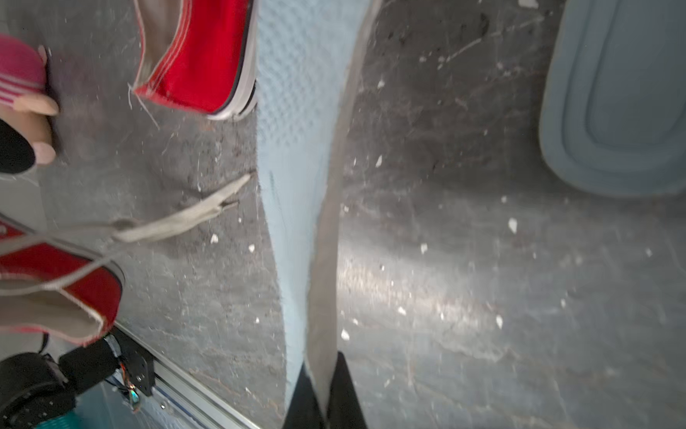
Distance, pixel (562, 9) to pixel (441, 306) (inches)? 6.4 in
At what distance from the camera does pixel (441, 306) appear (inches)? 7.1 in
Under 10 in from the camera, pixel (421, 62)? yep
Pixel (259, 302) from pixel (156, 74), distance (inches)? 7.6 in
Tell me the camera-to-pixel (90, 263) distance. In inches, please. 8.6 in
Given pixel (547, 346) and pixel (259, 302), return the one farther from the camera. pixel (259, 302)
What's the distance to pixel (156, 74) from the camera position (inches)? 6.1 in
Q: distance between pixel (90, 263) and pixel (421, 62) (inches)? 12.0 in
